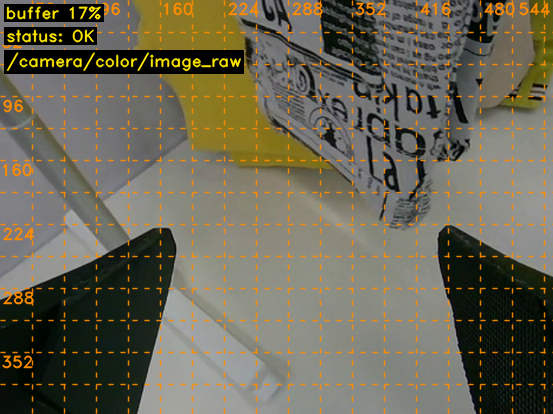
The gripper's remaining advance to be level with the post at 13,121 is 0.150 m.
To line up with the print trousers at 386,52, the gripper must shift right.
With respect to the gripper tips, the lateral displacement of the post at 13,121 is 0.201 m to the left.
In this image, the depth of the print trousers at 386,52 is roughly 0.242 m.
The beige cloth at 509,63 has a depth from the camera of 0.497 m.
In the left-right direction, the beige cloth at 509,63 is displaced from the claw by 0.227 m to the right.
